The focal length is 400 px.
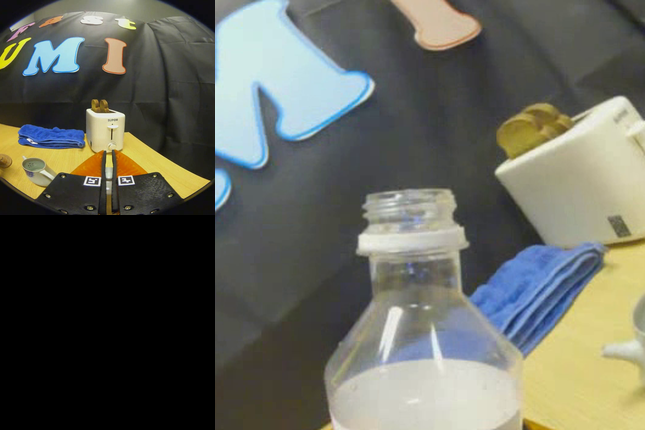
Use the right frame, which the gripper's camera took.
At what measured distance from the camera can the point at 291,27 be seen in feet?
1.691

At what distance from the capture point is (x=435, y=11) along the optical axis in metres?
0.565

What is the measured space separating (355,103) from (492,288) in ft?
1.134

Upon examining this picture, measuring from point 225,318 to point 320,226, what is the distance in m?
0.191

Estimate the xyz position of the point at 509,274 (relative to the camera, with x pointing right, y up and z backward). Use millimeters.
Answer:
(109, -91, -518)

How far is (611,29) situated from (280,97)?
0.522m

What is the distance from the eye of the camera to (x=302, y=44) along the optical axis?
513 millimetres

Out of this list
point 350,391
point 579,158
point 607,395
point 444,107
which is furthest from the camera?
point 444,107

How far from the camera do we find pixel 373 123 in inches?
20.64

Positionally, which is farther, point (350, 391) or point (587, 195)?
point (587, 195)

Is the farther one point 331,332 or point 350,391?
point 331,332

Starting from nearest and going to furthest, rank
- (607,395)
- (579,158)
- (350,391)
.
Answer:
(350,391) < (607,395) < (579,158)

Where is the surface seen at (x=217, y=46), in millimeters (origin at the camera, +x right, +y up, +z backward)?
(-319, 311, -486)

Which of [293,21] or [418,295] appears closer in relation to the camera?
[418,295]

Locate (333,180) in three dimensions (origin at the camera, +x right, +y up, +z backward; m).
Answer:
(-0.125, 0.053, -0.498)

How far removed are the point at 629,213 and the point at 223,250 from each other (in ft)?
1.642

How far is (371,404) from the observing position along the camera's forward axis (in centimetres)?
9.1

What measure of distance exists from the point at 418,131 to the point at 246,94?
25.2 cm

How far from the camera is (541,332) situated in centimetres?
39.5

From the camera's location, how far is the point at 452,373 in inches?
3.77

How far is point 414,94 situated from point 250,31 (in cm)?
28.8

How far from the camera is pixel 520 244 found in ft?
1.792

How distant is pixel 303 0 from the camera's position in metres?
0.533
